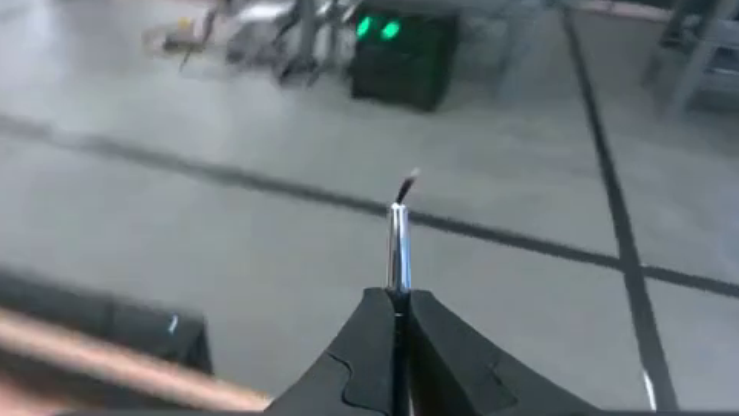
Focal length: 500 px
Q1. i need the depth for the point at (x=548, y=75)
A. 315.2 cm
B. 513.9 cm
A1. A

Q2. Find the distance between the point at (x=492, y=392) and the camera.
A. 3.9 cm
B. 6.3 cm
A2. B

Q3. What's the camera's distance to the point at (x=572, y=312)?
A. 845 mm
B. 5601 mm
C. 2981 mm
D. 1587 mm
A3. D

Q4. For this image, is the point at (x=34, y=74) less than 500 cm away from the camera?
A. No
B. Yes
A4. B

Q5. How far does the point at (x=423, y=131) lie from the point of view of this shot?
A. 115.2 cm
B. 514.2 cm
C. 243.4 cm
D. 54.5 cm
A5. C

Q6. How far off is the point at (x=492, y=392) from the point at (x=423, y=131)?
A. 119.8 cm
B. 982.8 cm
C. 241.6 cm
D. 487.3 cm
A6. C

